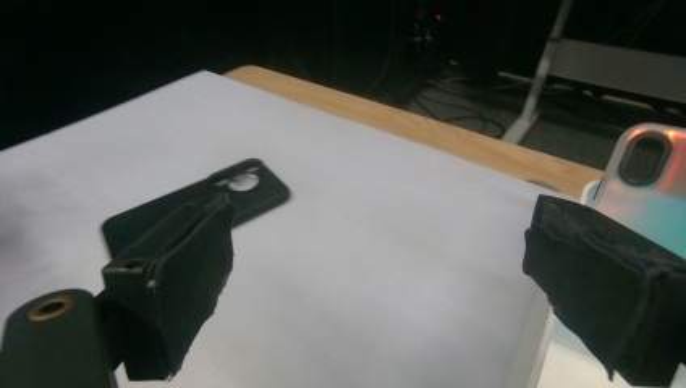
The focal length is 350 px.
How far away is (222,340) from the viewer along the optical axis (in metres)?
0.246

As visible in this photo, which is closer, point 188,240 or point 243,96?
point 188,240

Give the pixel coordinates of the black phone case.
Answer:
(194,201)

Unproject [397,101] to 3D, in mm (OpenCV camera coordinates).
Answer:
(275, -463, 1761)

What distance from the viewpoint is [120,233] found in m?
0.310

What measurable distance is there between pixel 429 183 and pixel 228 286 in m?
0.219

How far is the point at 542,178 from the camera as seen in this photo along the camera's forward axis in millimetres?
398

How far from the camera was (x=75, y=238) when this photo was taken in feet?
1.052

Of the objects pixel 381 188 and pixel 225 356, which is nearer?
pixel 225 356

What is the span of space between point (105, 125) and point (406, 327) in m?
0.469

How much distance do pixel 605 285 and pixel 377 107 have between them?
1.608 feet

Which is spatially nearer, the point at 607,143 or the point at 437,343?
the point at 437,343

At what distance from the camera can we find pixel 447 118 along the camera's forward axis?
1.718 meters

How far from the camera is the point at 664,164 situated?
0.640 feet

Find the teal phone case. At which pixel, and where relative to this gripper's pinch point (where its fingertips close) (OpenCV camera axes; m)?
[652,189], offset (0.170, -0.009, 0.088)

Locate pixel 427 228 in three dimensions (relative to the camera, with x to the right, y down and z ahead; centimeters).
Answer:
(7.8, 3.2, 32.0)

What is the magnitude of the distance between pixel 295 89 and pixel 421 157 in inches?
11.10

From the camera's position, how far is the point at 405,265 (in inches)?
11.43

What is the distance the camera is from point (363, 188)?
1.198ft
